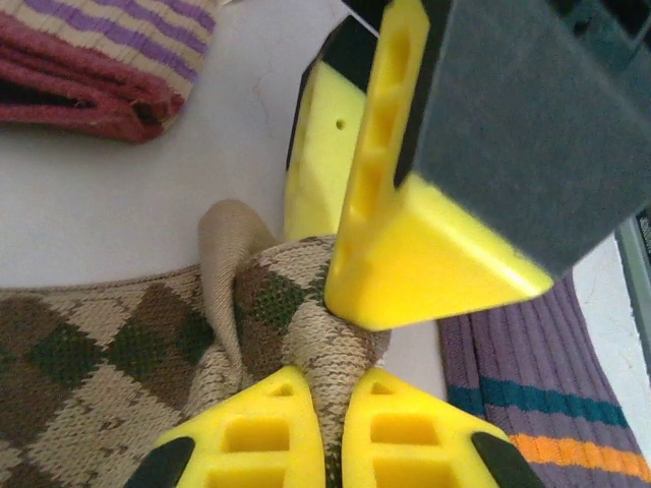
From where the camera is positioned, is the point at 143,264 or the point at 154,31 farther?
the point at 154,31

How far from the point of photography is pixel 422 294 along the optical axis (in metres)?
0.071

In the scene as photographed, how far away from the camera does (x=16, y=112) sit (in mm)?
102

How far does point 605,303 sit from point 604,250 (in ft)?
0.187

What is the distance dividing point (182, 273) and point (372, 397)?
6.6cm

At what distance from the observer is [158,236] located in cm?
12.1

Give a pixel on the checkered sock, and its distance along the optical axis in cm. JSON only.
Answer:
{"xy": [103, 356], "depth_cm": 9.3}

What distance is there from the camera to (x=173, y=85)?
0.142m

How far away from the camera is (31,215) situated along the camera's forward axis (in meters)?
0.107

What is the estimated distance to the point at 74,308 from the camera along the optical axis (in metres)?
0.096

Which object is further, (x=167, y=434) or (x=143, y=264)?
(x=143, y=264)

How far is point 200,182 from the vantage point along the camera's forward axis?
0.139 meters

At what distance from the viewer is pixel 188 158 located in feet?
0.466

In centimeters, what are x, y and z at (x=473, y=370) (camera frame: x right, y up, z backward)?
(5.6, -4.8, -15.1)

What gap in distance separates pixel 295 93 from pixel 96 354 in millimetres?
147

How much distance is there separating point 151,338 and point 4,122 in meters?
0.080

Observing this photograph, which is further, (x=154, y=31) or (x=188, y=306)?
(x=154, y=31)

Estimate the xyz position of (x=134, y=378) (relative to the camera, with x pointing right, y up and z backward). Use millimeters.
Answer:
(-45, -32, -93)
